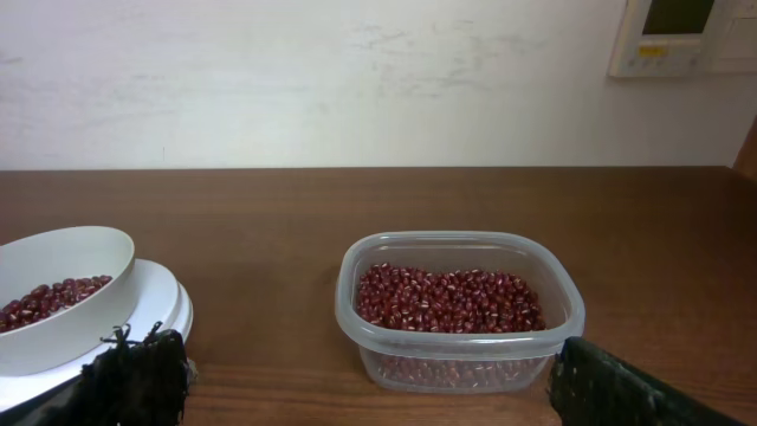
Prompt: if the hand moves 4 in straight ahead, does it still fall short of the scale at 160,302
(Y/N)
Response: Y

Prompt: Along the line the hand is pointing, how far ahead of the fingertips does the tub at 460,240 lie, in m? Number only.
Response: 0.204

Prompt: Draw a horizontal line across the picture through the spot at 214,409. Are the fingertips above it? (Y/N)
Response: Y

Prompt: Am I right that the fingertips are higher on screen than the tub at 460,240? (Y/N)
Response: N

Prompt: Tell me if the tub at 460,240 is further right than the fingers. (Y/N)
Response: Y

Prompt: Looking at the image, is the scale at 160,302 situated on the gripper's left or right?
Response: left

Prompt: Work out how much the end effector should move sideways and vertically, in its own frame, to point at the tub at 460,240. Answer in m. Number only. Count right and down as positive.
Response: [0.068, 0.080]

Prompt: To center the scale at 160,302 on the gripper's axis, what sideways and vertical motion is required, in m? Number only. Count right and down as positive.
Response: [-0.171, 0.118]

